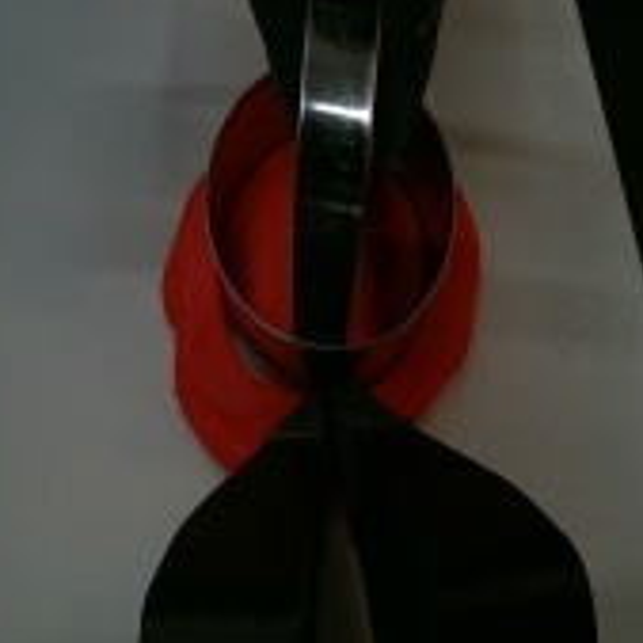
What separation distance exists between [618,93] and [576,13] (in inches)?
1.15

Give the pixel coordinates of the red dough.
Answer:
(211, 325)

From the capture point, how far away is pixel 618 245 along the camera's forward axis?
0.594 feet

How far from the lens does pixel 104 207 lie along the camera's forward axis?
0.542ft

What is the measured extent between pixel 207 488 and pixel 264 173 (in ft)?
0.207

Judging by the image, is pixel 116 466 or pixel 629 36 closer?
pixel 116 466

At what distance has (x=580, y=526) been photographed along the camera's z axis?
14.9cm

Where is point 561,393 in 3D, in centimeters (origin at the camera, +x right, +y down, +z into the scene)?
(6.5, 1.5, 16.1)

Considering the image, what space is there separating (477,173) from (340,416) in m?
0.086

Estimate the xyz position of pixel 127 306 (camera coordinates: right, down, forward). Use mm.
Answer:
(-51, -3, 156)

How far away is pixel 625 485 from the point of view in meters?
0.154

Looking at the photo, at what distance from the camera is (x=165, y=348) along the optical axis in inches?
6.01

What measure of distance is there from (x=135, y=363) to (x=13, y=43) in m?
0.093

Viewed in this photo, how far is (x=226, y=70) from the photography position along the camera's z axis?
18.8 centimetres

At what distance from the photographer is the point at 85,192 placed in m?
0.166

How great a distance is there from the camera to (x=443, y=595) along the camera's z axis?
0.236 ft

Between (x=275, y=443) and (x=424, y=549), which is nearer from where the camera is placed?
(x=424, y=549)

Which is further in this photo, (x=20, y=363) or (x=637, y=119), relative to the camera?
(x=637, y=119)
